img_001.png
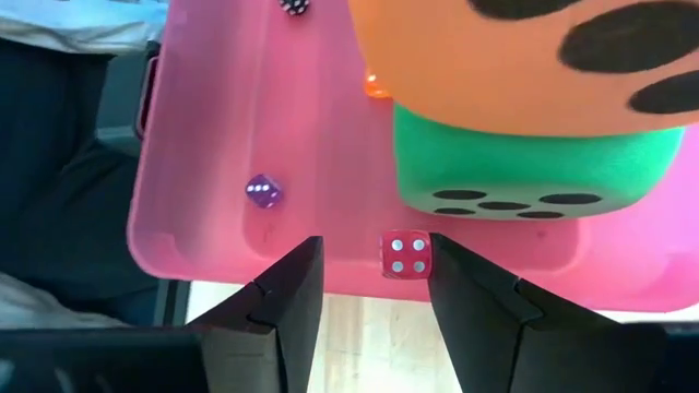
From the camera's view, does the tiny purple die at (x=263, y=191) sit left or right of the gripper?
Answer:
left
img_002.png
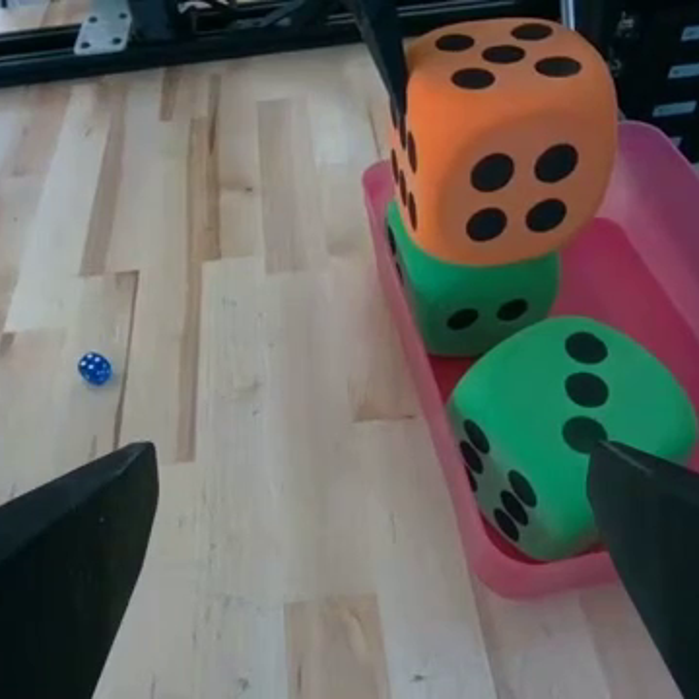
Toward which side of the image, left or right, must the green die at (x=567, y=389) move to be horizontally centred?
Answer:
left
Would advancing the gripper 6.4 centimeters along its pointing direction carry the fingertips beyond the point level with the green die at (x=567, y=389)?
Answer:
nope
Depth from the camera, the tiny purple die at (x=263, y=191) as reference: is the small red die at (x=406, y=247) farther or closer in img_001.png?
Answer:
closer
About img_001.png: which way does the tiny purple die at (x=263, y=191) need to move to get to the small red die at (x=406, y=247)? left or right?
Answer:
right
